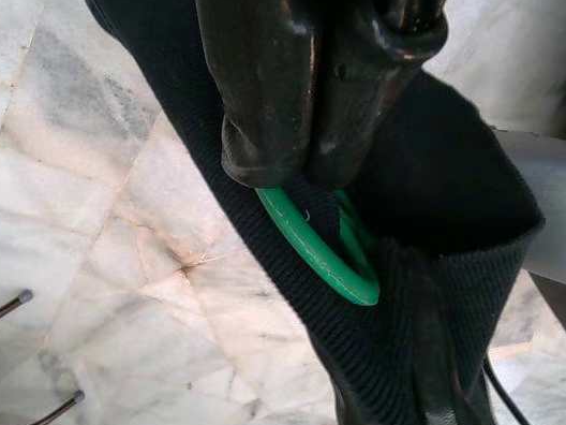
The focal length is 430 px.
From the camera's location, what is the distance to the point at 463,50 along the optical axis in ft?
2.659

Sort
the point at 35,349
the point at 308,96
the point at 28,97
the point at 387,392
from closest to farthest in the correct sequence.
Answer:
the point at 308,96 < the point at 387,392 < the point at 28,97 < the point at 35,349

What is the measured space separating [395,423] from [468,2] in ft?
2.849

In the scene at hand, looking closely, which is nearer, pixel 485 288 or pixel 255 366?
pixel 485 288

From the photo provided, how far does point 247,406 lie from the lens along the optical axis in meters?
1.335

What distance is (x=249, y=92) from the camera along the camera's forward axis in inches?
2.45

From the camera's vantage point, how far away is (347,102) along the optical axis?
0.208 ft

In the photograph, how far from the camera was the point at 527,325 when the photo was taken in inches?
49.38

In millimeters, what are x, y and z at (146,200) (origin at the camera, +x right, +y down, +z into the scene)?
(-288, -26, 890)

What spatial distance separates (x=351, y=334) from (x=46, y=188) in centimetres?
90.1

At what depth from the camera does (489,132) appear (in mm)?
139

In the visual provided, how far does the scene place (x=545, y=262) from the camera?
0.828ft

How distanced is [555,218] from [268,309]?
92.6cm

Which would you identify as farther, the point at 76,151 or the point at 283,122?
the point at 76,151

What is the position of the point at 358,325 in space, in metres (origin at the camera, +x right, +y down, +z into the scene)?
(0.016, 0.024, 0.093)

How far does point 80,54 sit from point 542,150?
0.722m

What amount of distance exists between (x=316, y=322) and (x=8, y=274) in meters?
1.063

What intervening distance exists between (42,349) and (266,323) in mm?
578

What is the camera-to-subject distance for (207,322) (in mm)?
1109

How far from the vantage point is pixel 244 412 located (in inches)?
53.23

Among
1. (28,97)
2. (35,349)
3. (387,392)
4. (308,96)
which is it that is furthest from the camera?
(35,349)

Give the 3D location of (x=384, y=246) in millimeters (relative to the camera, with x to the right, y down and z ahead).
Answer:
(25, 8, 106)

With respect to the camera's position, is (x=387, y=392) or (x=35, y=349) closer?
(x=387, y=392)
